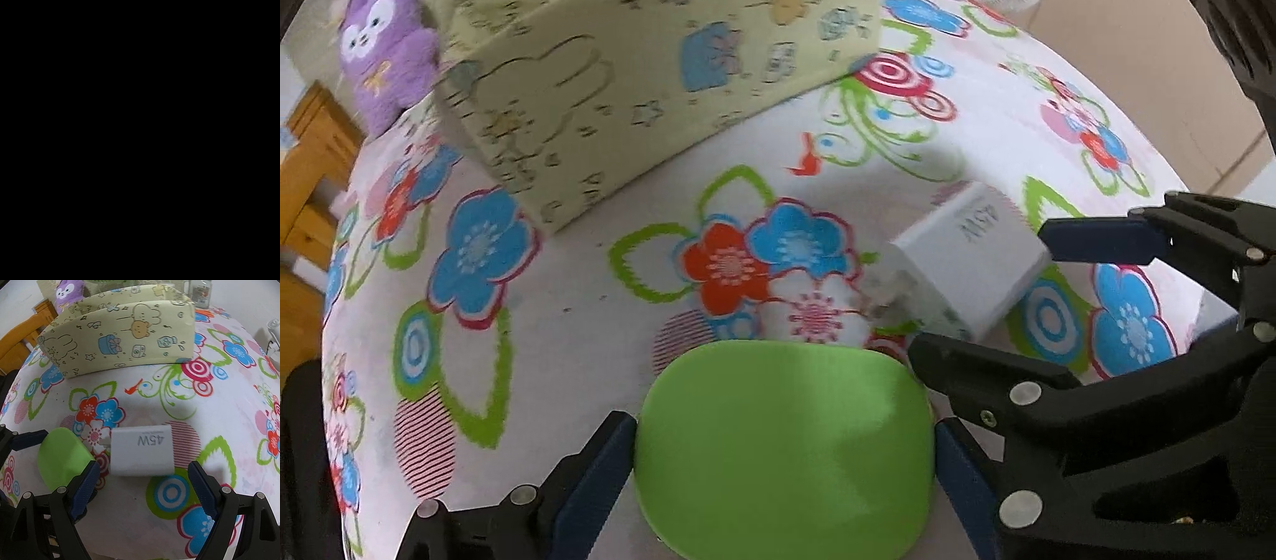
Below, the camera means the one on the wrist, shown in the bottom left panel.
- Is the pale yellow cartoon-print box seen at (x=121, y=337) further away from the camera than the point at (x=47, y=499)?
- yes
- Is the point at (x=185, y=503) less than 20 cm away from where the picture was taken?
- yes
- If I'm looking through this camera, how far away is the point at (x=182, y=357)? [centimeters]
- about 16.2 cm
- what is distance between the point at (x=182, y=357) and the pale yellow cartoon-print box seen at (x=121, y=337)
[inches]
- about 3.4 in
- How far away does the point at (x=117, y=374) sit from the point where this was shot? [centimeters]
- about 18.4 cm
